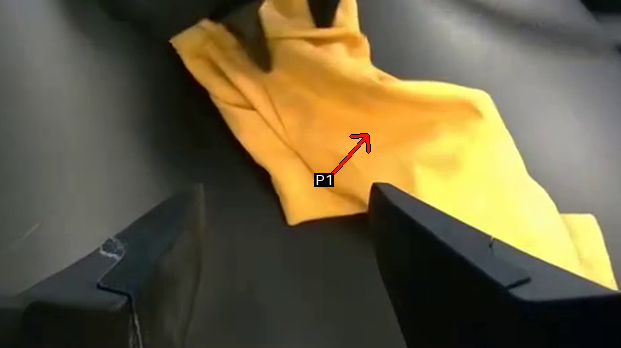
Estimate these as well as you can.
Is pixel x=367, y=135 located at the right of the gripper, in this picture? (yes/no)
Yes
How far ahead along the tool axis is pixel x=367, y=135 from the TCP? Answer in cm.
15.9
